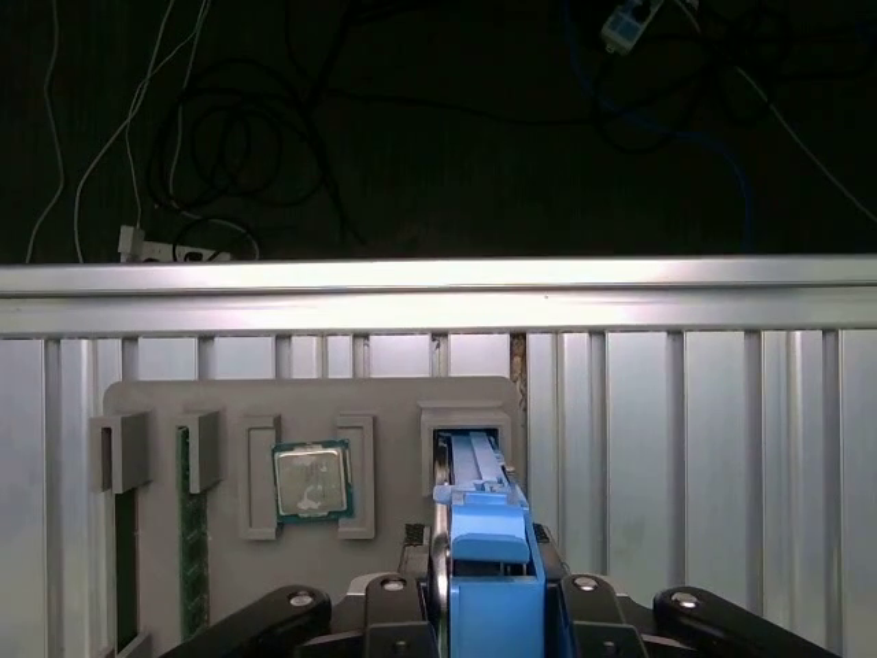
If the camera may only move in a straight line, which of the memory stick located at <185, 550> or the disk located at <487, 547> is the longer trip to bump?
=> The memory stick
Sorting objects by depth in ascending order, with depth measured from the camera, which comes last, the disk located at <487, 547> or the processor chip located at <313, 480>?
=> The processor chip
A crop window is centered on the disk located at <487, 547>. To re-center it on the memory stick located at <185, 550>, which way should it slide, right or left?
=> Left
